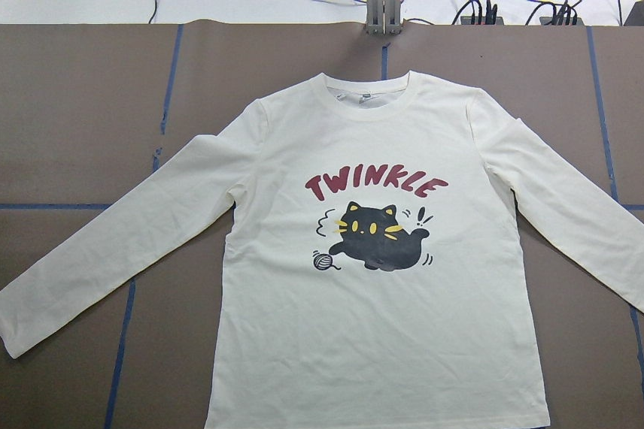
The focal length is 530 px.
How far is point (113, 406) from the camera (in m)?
0.780
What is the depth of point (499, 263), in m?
0.858
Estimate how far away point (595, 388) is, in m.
0.794
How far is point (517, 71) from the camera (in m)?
1.011
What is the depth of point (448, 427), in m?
0.766
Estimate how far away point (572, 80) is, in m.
1.000
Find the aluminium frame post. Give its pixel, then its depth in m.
(384, 17), 0.993 m
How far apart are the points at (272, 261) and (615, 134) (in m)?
0.649
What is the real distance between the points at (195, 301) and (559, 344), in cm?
57.8
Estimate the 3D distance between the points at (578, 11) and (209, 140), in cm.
86.6
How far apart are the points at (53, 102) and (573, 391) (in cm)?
104.0
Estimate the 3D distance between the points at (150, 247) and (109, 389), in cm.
23.1
